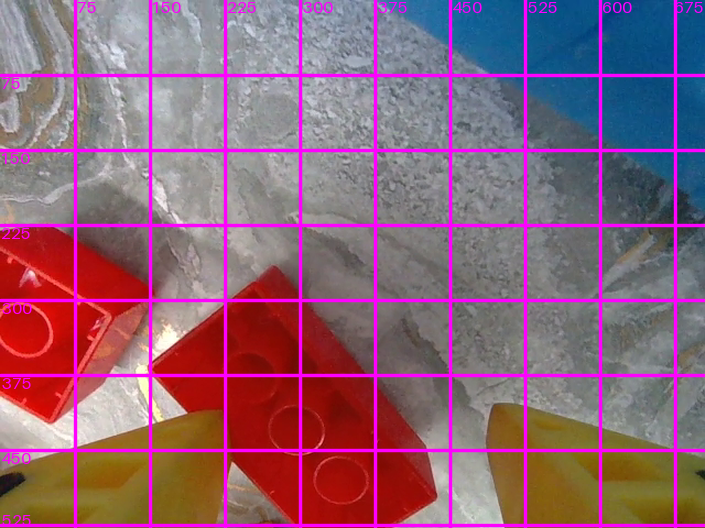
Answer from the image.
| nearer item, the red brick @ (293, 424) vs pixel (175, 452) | Pixel (175, 452). |
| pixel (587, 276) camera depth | 109 mm. |
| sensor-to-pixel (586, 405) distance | 116 mm. |
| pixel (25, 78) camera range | 103 mm. |
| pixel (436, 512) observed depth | 124 mm. |
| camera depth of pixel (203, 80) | 102 mm. |
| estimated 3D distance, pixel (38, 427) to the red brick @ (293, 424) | 81 mm. |
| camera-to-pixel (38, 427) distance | 122 mm. |
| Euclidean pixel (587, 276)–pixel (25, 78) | 147 mm. |
